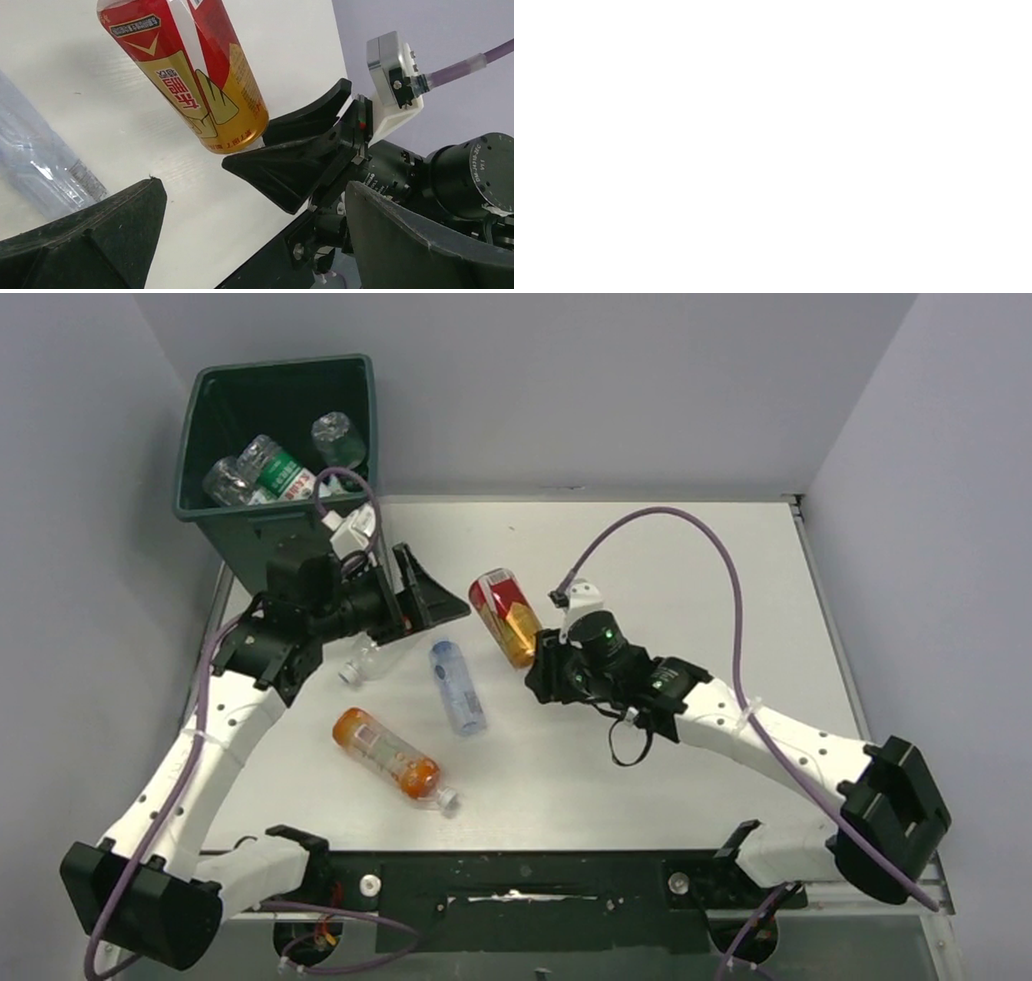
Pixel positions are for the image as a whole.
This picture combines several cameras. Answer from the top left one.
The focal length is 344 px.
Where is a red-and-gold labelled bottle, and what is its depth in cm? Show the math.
Pixel: (186, 58)
Opposite edges: (155, 86), (230, 23)
Size in pixels = √((230 - 155)² + (86 - 23)²) = 98 px
Real size ≈ 6.7 cm
Depth = focal length × real size / size in pixels = 344 × 6.7 / 98 = 23.5 cm
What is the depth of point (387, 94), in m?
0.24
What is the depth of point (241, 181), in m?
0.53
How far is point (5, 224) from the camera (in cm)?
30.8
